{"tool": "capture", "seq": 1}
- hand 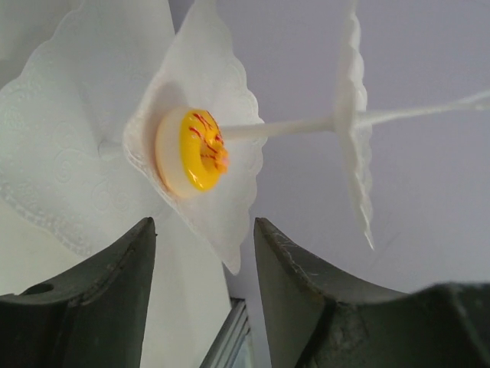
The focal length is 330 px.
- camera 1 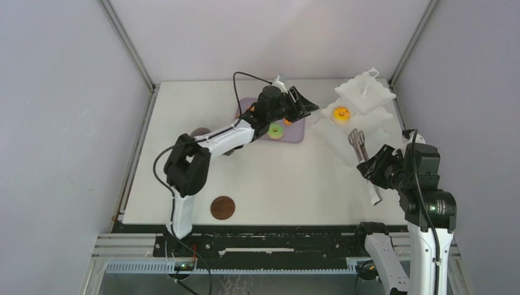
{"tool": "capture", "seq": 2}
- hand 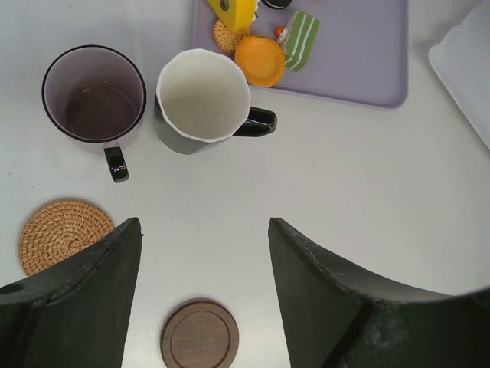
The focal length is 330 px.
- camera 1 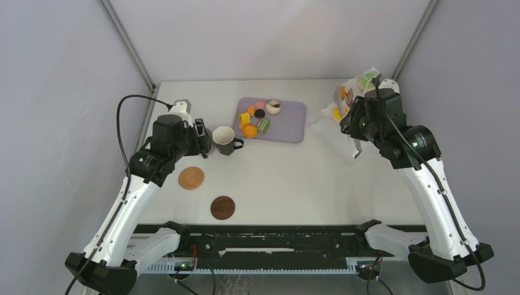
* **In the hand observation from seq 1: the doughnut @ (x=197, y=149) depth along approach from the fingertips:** 8.3 cm
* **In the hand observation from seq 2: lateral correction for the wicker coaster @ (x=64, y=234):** Left
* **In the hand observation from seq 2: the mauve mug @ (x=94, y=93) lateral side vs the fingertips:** Left
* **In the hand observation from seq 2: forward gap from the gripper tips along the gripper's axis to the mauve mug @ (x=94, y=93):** 22.6 cm
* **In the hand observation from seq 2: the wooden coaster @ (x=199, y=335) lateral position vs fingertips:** 0.9 cm left
